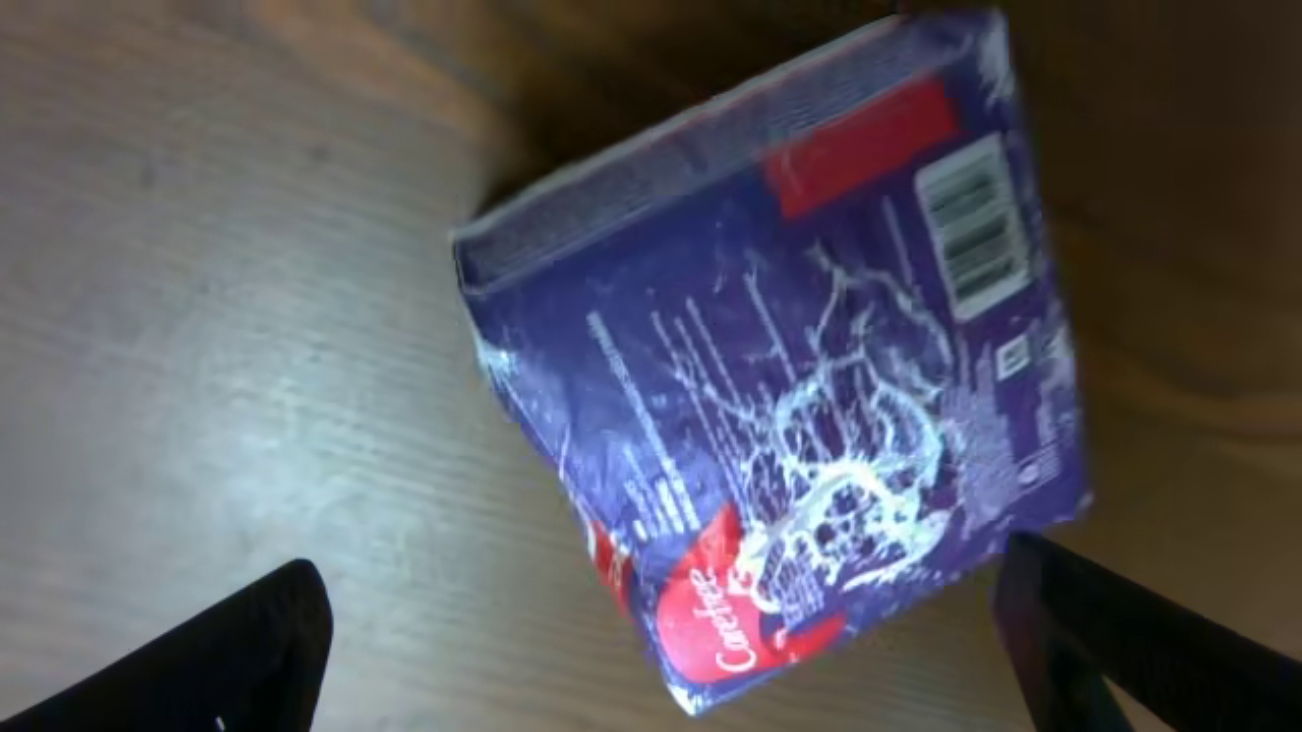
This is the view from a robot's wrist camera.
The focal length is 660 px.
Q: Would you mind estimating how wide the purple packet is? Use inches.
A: The purple packet is approximately 4.4 inches in width.
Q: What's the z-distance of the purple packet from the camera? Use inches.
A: Looking through the camera, the purple packet is about 5.2 inches away.
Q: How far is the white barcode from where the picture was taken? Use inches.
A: The white barcode sits 5.1 inches from the camera.
